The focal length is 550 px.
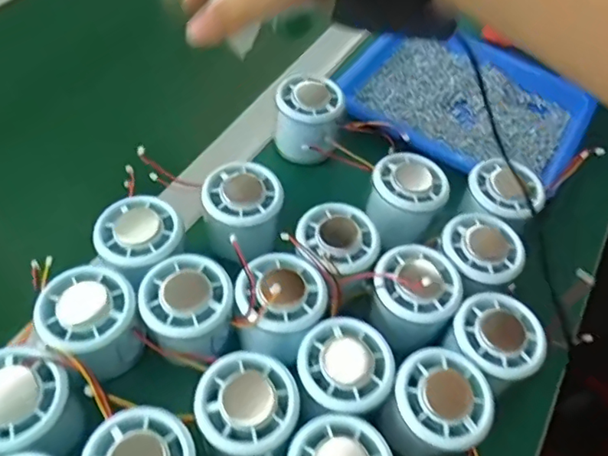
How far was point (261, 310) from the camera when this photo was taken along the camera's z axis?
335 mm

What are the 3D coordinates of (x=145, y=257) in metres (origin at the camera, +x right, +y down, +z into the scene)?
(-0.103, 0.019, 0.355)

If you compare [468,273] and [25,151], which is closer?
[468,273]

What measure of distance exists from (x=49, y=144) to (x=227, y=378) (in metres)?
0.859

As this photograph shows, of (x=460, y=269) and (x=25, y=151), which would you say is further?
(x=25, y=151)

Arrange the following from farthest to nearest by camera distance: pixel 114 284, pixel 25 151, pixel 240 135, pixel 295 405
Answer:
pixel 25 151 → pixel 240 135 → pixel 114 284 → pixel 295 405

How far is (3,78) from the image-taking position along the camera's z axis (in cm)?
94.0

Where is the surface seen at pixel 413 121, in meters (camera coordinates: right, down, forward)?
(0.105, -0.102, 0.525)

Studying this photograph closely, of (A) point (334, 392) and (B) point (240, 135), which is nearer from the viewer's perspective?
(A) point (334, 392)

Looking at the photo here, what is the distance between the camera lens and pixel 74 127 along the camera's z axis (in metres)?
1.022

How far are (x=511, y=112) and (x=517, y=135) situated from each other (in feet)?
0.109

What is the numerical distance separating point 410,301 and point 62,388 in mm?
214

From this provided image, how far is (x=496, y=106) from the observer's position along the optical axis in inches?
21.82

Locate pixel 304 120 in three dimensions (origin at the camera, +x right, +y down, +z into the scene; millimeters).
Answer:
(0, -88, 447)

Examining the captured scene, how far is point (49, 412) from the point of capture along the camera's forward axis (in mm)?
295

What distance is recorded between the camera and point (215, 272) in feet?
1.161

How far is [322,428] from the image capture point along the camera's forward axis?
0.304 meters

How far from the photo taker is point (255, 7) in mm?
318

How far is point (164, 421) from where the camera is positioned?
29.7cm

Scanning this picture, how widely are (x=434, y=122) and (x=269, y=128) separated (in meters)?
0.163

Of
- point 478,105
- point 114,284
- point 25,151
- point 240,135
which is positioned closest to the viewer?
point 114,284

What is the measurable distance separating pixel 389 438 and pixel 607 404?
55.8cm

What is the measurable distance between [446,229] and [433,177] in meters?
0.050
